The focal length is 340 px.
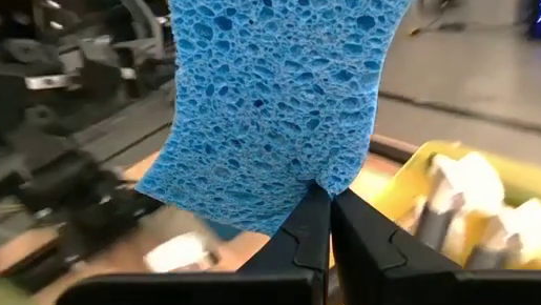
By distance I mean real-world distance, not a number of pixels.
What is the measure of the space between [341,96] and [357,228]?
4.0cm

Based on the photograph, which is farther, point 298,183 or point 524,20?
point 524,20

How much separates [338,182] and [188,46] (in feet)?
0.203

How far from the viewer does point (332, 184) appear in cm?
10.1

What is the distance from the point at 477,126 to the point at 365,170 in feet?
5.297

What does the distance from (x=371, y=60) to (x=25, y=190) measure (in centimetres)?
52.2

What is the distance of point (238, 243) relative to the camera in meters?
0.473

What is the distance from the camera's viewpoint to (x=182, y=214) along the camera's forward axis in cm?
56.5

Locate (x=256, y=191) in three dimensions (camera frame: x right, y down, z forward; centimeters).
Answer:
(-0.4, 1.3, 11.9)

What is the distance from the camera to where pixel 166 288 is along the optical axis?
0.119ft

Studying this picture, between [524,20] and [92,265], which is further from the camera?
[524,20]

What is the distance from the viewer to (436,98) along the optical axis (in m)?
2.083

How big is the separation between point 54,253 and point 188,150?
0.557 metres

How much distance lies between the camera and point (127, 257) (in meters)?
0.522

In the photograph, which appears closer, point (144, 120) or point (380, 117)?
point (380, 117)

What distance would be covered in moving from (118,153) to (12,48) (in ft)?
8.994

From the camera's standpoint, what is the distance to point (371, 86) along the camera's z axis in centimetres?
9.4

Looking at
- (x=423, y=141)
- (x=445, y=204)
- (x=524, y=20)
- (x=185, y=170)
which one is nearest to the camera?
(x=185, y=170)

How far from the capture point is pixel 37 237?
635mm

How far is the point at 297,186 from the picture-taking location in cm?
11.3

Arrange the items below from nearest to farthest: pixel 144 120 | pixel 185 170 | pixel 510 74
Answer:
pixel 185 170 → pixel 510 74 → pixel 144 120

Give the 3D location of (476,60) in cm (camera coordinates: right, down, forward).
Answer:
(148.6, -66.2, 229.8)

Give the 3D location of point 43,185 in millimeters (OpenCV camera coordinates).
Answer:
(-297, 43, 474)
